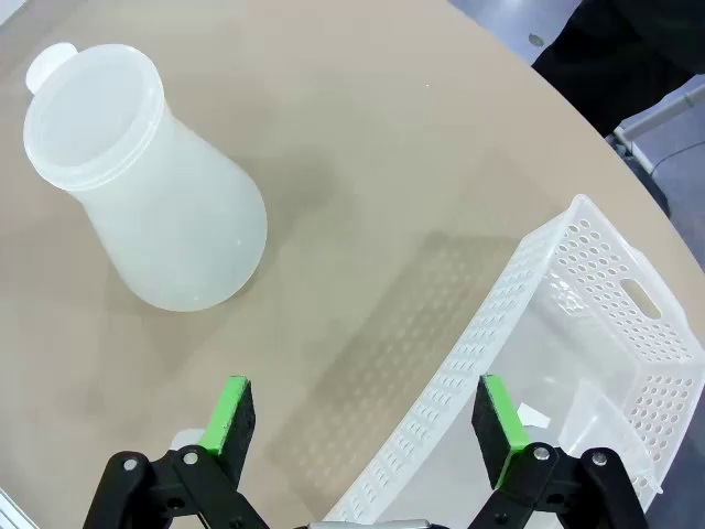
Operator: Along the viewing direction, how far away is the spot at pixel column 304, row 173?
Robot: About 27.2 cm.
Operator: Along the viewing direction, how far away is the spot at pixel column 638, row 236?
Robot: About 32.5 cm.
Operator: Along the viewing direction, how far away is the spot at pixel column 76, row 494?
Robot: About 20.9 cm.
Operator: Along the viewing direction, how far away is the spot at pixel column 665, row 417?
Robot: About 24.9 cm.
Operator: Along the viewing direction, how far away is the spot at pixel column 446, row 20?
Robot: About 31.7 cm.
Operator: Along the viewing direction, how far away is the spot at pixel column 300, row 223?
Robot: About 26.7 cm.
